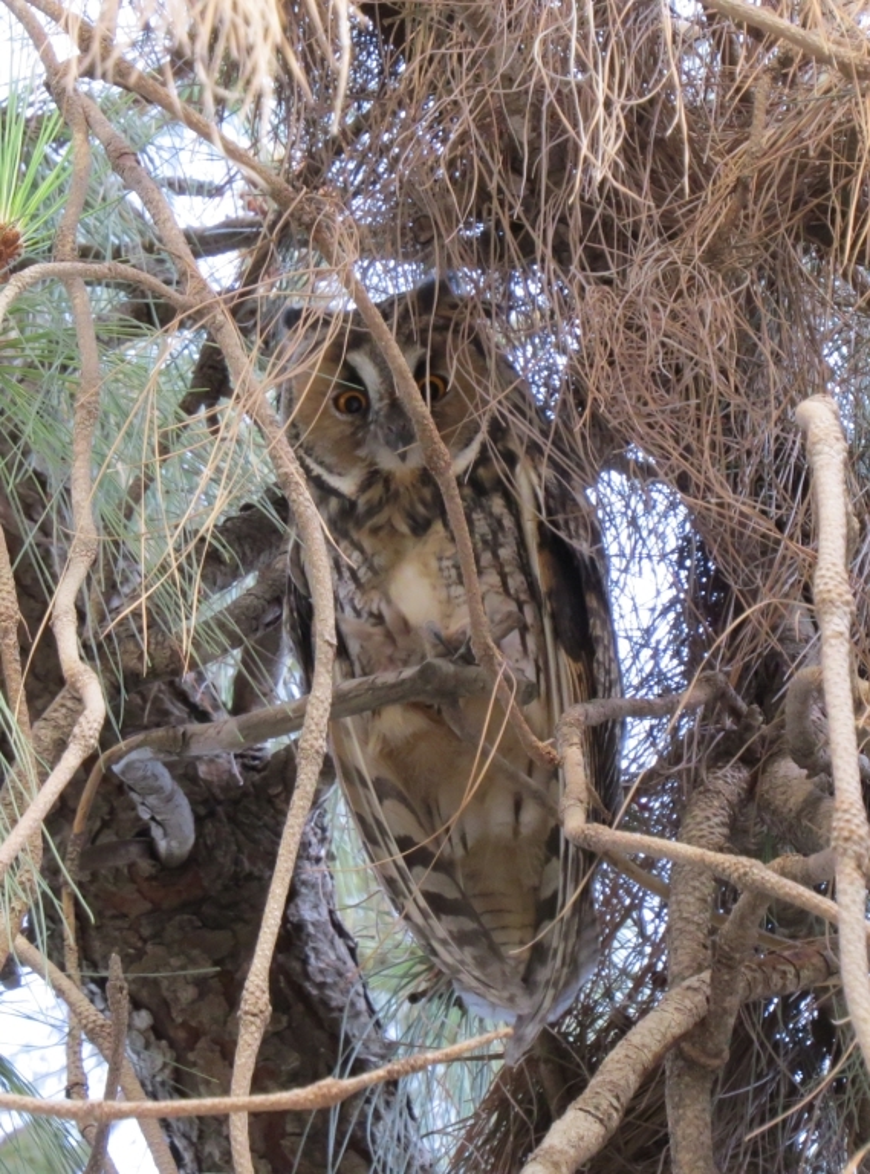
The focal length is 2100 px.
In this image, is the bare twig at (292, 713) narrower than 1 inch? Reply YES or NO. YES.
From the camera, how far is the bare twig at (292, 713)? 36.4 inches.
